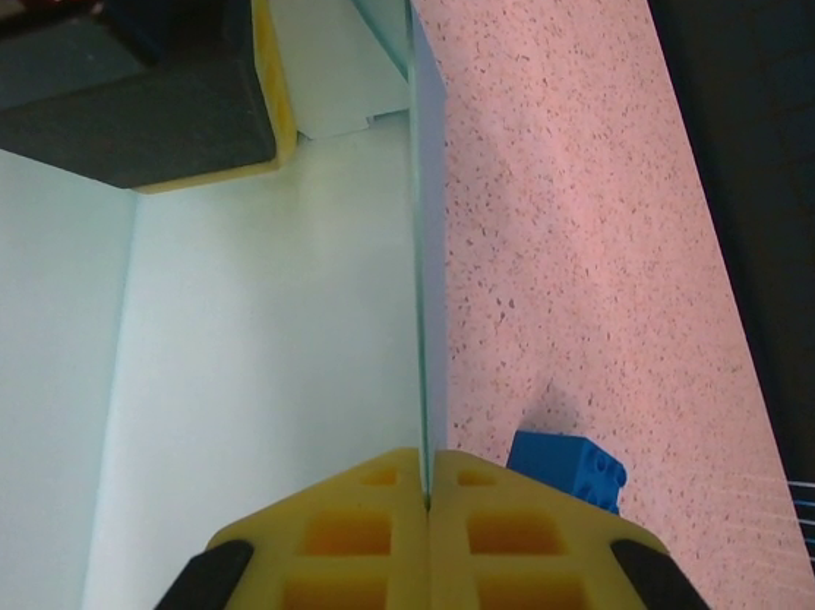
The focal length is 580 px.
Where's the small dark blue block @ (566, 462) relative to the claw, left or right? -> Looks like right.
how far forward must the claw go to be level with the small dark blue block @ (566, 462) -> The small dark blue block @ (566, 462) is 4.3 in ahead.
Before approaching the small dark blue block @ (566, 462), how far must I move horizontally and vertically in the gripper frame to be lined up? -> To center the small dark blue block @ (566, 462) on the tool axis, the gripper moves 2.3 in right and 4.2 in down.
